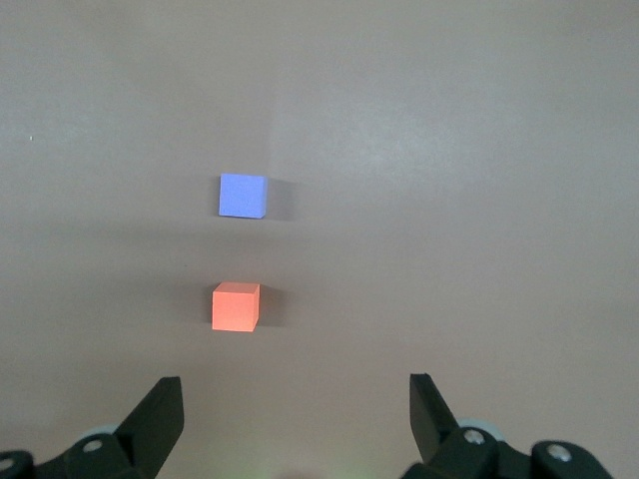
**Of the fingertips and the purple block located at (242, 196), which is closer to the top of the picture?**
The purple block located at (242, 196)

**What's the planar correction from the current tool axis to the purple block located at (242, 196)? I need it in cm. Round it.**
Left: 10 cm; up: 8 cm

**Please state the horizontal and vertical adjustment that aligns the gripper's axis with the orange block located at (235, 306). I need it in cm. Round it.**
Left: 12 cm; down: 9 cm

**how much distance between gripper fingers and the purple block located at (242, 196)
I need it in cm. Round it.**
42 cm

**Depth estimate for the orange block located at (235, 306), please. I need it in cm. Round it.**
58 cm

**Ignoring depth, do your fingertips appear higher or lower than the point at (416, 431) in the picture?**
Higher

